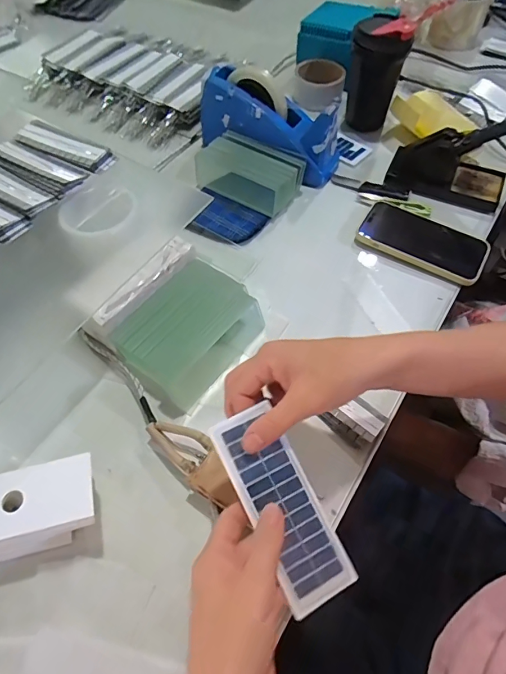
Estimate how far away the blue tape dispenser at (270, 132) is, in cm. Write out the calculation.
Opposite edges: (201, 100), (338, 152)
True span across the line of sight ≈ 21.2 cm
Apparent span = √((338 - 201)² + (152 - 100)²) = 147 px
Focal length ≈ 420 px
Depth = focal length · true span / apparent span = 420 · 21.2 / 147 = 60.6 cm
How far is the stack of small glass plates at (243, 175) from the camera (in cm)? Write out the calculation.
Opposite edges: (197, 152), (296, 194)
True span across the line of sight ≈ 15.5 cm
Apparent span = √((296 - 197)² + (194 - 152)²) = 108 px
Depth = focal length · true span / apparent span = 420 · 15.5 / 108 = 60.3 cm
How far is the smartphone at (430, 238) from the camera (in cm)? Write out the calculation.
Opposite edges: (363, 219), (483, 268)
True span across the line of sight ≈ 17.1 cm
Apparent span = √((483 - 363)² + (268 - 219)²) = 130 px
Depth = focal length · true span / apparent span = 420 · 17.1 / 130 = 55.2 cm
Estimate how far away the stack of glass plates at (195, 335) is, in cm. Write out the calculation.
Opposite edges: (140, 382), (241, 283)
True span across the line of sight ≈ 15.5 cm
Apparent span = √((241 - 140)² + (382 - 283)²) = 141 px
Depth = focal length · true span / apparent span = 420 · 15.5 / 141 = 46.2 cm
